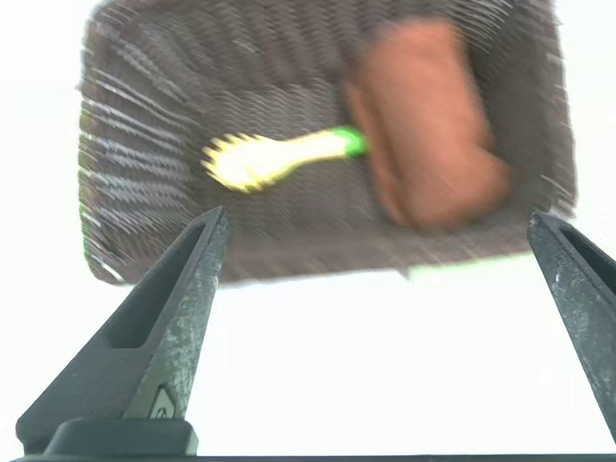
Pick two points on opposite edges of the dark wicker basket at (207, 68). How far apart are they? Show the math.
Physical size ≈ 29.4 cm
Opposite edges: (80, 141), (572, 141)
Size in pixels = 572 - 80 = 492 px
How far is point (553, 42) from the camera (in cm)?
23.2
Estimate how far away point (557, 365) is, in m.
0.298
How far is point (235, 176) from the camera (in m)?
0.327
